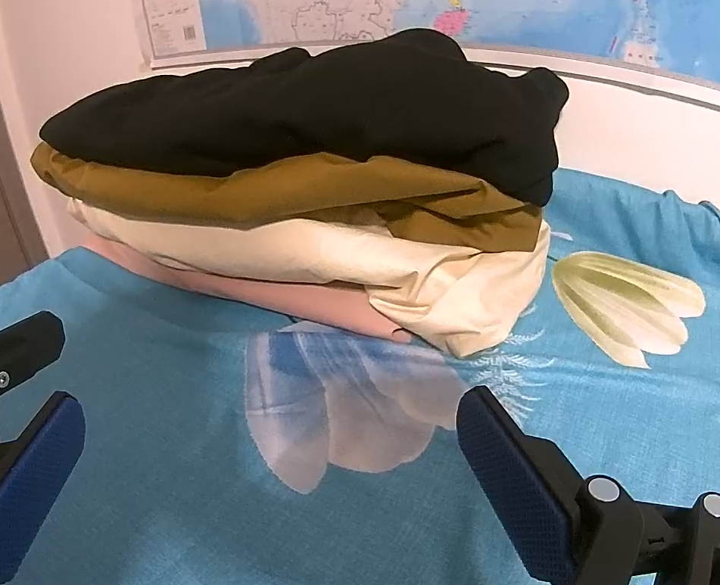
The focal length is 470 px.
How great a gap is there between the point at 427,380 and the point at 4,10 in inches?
55.92

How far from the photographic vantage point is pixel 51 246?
1263 mm

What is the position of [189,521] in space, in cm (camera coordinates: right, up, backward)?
(-7.7, -11.3, -19.6)

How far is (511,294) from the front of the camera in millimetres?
292

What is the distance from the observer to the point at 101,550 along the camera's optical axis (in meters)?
0.175

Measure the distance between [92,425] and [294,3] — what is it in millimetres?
494

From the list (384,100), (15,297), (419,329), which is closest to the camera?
(384,100)

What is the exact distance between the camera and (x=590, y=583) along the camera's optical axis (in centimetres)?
5.3

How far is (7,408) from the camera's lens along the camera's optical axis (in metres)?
0.244

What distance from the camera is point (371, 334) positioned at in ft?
0.983

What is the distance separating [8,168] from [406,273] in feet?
4.486

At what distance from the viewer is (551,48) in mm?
365

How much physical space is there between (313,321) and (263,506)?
0.465 ft

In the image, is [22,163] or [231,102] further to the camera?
[22,163]

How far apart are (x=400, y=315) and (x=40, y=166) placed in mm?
397

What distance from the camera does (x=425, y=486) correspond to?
0.706ft

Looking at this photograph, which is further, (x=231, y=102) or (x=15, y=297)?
(x=15, y=297)

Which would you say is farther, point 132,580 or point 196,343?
point 196,343

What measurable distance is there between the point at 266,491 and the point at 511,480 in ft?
0.519

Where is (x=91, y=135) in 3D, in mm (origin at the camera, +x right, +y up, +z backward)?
(-225, 135, -336)

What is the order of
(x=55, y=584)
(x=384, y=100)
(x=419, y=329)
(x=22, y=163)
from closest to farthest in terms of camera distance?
(x=55, y=584) → (x=384, y=100) → (x=419, y=329) → (x=22, y=163)

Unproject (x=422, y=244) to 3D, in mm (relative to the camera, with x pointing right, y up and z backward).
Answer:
(38, 28, -282)

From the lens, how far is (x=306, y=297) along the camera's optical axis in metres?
0.314
